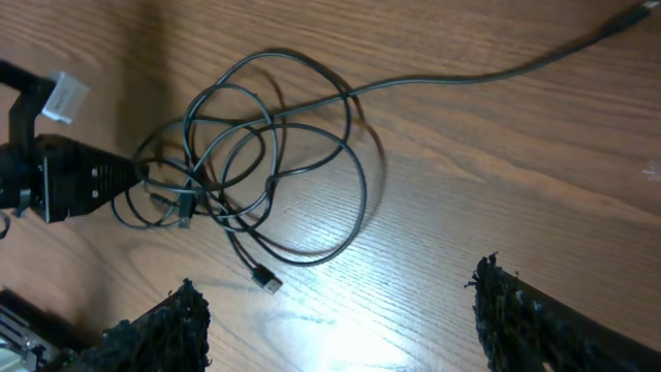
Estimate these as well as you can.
In the pointing direction, the distance still to close between the jaws and the black USB plug @ (264, 278) is 21.5 cm.
Measured left/right from the fingertips, the black USB plug @ (264, 278) sits 6.9 cm left.
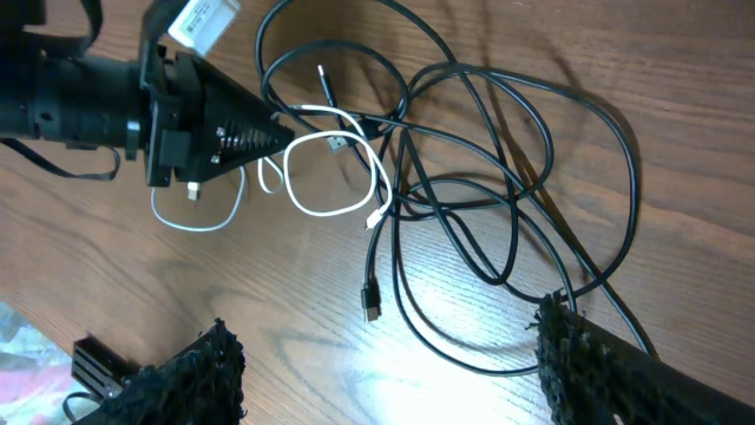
In the pointing direction, the distance still to close between the jaws and the black USB plug @ (371, 291) is 21.8 cm.
Measured left/right from the fingertips, the black USB plug @ (371, 291) sits 0.4 cm left.
